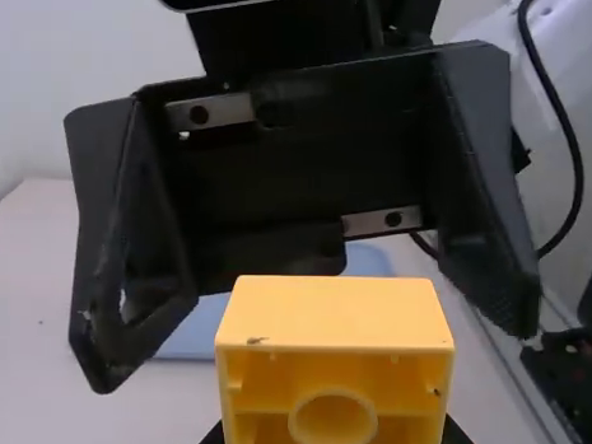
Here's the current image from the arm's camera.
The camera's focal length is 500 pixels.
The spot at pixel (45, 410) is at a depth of 44.0 centimeters.
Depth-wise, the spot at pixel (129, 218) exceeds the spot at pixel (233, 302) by 3.8 centimeters.
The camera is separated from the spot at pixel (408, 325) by 7.0 centimeters.
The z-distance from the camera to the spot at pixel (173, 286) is 14.1 centimeters.
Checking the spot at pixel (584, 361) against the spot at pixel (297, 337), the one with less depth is the spot at pixel (297, 337).
